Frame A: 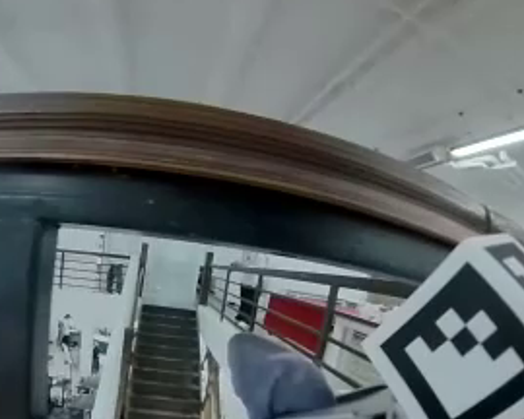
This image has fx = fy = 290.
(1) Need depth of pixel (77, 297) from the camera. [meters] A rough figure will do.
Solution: 5.1
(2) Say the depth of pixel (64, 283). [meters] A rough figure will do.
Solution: 5.2
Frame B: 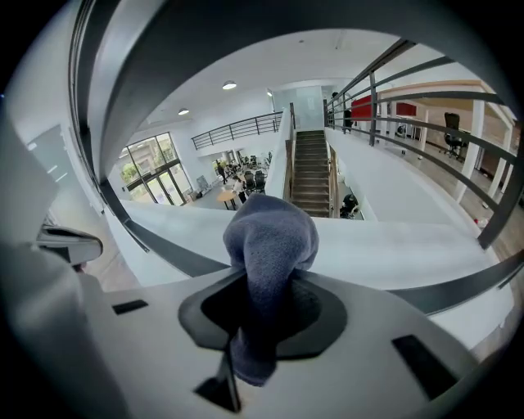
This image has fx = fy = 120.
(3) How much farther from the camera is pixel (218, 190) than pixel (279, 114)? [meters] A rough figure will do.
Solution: 3.1
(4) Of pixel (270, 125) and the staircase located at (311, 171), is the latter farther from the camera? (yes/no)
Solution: no
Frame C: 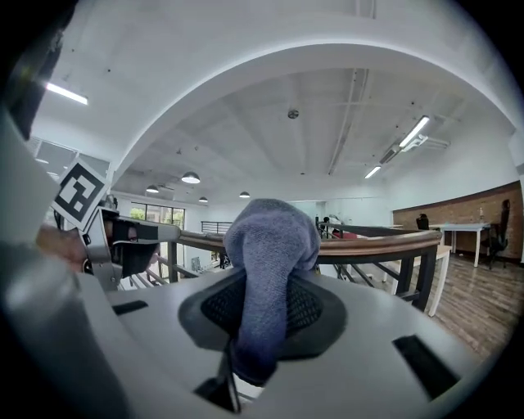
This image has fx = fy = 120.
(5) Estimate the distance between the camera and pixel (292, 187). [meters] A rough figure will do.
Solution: 6.5
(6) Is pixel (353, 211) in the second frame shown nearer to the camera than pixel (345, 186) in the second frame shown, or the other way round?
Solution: pixel (353, 211) in the second frame shown
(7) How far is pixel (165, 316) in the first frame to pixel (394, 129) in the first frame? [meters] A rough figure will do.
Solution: 5.1
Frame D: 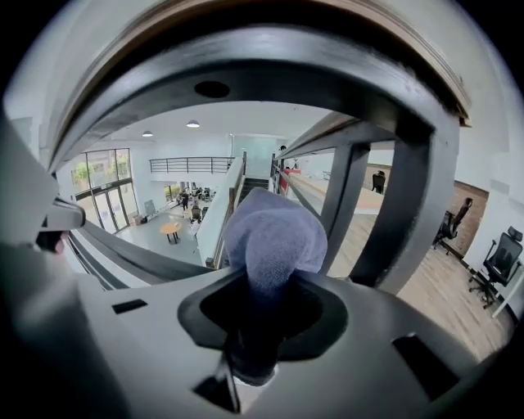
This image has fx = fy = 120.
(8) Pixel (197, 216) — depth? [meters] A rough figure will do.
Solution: 6.2
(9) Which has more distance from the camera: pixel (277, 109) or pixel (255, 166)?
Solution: pixel (255, 166)
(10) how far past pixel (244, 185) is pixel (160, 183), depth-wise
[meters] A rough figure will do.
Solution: 1.5
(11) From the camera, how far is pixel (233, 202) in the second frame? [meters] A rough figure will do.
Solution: 5.6
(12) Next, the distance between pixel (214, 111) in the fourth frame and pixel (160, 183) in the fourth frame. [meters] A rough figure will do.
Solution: 6.2
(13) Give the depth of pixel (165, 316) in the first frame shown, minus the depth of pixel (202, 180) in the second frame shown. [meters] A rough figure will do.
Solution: -2.6
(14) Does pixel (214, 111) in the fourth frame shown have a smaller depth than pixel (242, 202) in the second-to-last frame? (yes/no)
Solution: yes
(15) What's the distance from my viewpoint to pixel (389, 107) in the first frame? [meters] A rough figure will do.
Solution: 4.3
